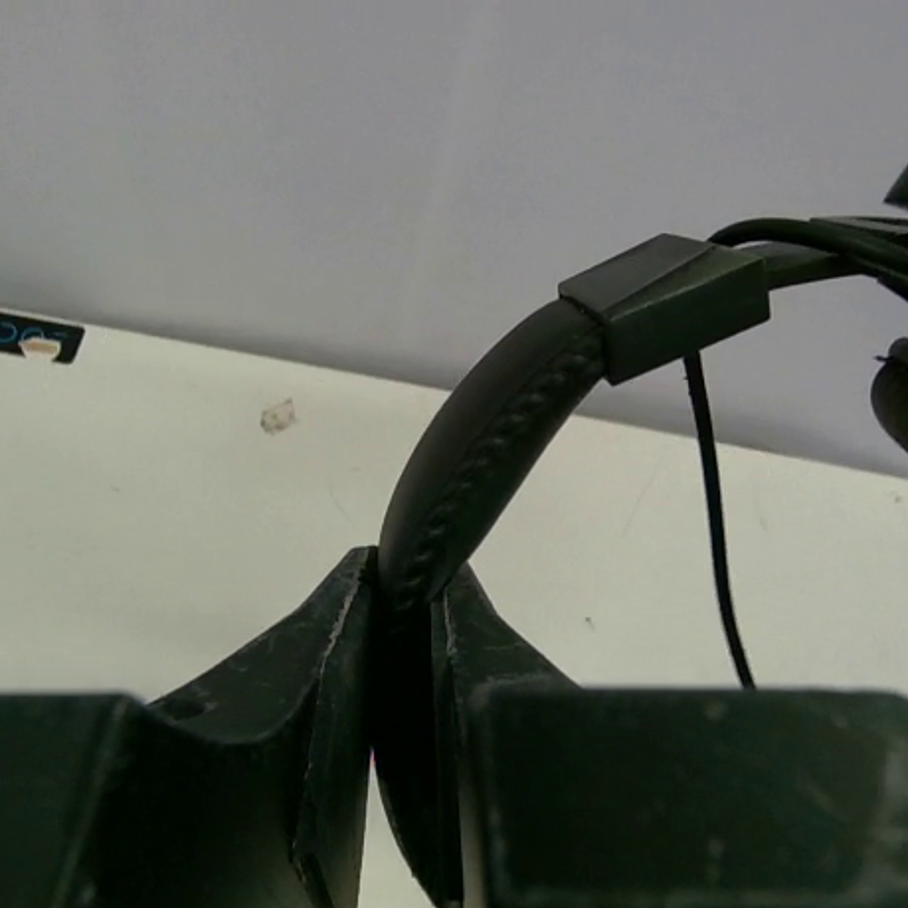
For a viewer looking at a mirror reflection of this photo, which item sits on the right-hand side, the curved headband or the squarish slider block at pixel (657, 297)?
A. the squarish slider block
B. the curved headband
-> B. the curved headband
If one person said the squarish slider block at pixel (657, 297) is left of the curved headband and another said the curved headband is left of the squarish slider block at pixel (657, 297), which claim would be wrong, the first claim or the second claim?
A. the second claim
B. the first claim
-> B. the first claim
